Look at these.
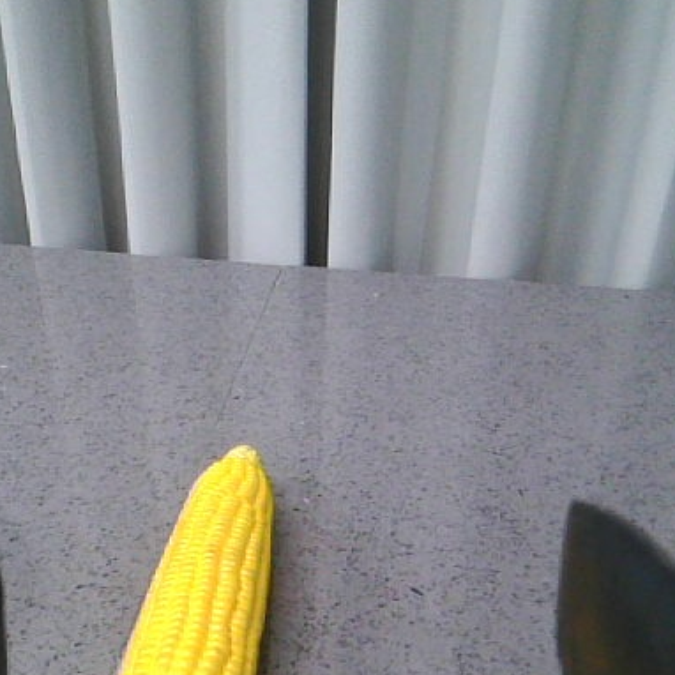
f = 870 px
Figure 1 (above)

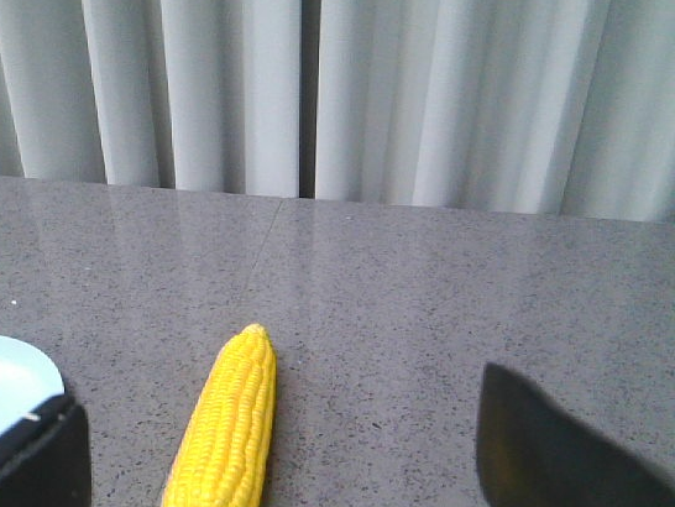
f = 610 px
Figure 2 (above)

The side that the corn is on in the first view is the left.
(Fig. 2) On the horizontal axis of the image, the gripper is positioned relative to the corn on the right.
